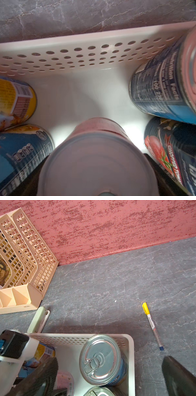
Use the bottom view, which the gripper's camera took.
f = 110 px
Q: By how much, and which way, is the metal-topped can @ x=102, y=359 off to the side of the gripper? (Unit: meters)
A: 0.012 left
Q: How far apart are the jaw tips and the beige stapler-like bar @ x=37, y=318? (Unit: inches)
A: 16.8
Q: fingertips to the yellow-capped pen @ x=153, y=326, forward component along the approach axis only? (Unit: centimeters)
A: 20.0
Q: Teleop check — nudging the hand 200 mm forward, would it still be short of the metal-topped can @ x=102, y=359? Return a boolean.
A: false
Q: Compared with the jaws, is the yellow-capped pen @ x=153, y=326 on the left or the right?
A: right
